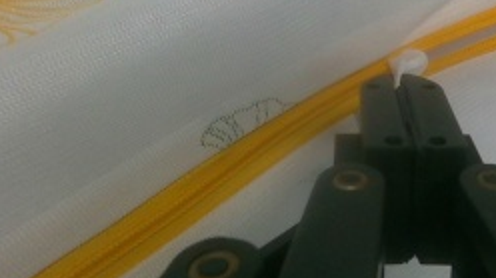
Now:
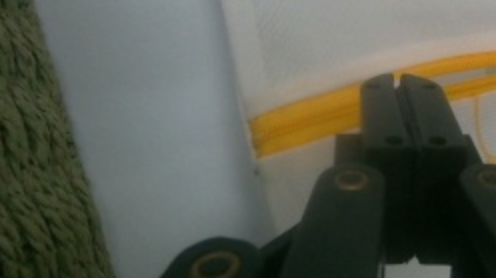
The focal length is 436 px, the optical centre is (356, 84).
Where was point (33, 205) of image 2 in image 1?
out of view
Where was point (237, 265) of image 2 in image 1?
on the gripper
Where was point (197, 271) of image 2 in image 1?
on the gripper
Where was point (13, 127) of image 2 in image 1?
out of view
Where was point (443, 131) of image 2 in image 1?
on the gripper
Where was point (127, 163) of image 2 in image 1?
out of view
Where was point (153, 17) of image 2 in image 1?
out of view
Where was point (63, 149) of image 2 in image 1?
out of view
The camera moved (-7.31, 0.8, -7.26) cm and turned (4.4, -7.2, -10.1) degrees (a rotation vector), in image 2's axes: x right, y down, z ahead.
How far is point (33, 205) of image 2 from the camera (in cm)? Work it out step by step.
Match in image 1: out of view, so can't triangulate
Estimated depth ≈ 10.6 cm
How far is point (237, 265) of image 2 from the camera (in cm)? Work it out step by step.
Match in image 1: it moves with the camera, so can't triangulate
Estimated depth ≈ 5.7 cm
